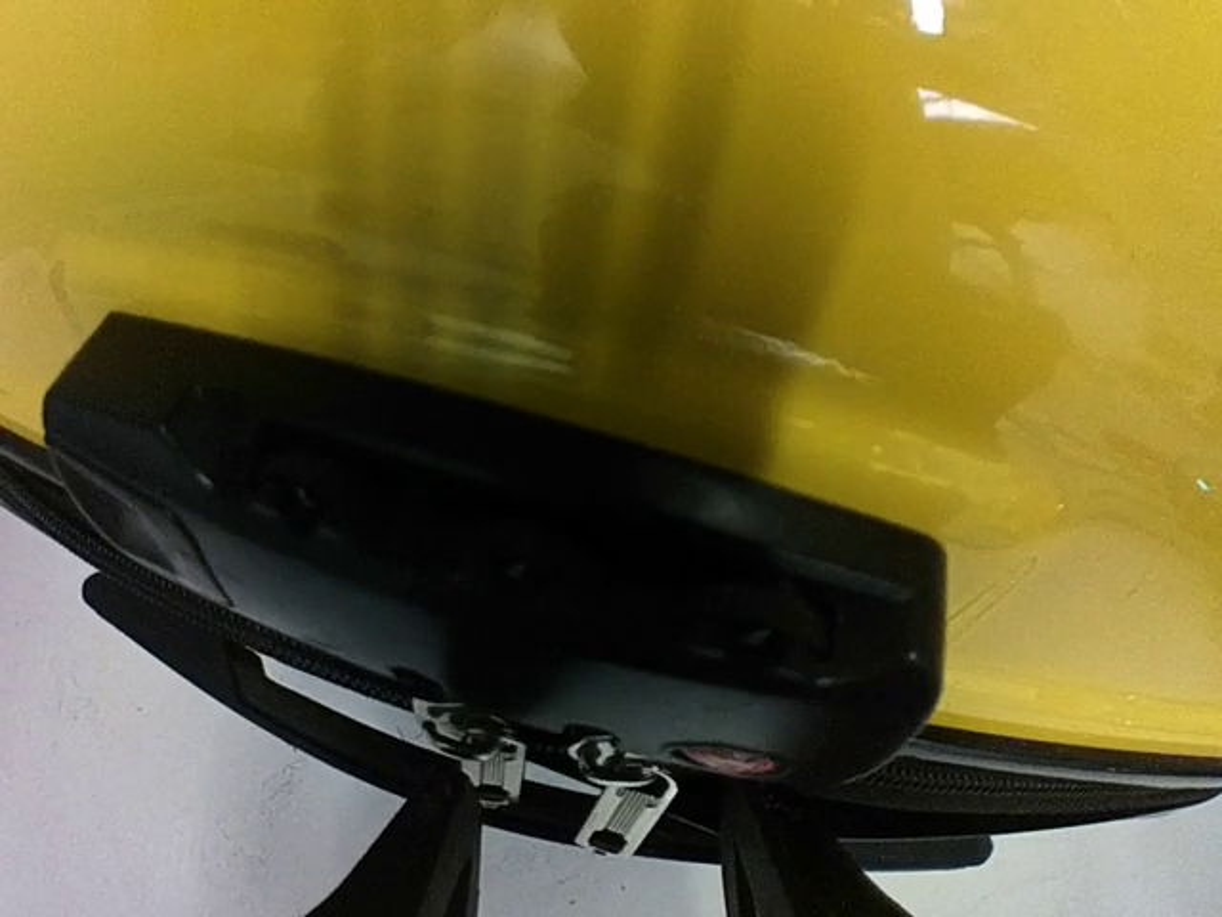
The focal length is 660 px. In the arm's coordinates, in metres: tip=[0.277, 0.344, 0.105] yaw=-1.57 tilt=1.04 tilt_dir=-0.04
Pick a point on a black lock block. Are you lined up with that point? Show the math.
Black lock block: at (499, 518)
Where the gripper would land if lowered vertically: (601, 789)
Gap right in the picture ≈ -0.011 m
Gap up in the picture ≈ 0.011 m
Picture right, in the arm's axes = (cos(yaw), sin(yaw)) = (cos(-1.57), sin(-1.57)) = (0.001, -1.000)
Picture up, in the arm's axes = (-sin(yaw), cos(yaw)) = (1.000, 0.001)
Move = gap right · picture right + gap up · picture up = -0.011 · (0.001, -1.000) + 0.011 · (1.000, 0.001) = (0.011, 0.011) m
Goal = tip + move = (0.277, 0.344) + (0.011, 0.011) = (0.288, 0.355) m
Length of the move = √(0.011² + 0.011²) = 0.016 m
Lined up (within 0.02 m)? 0.016 < 0.02, so yes
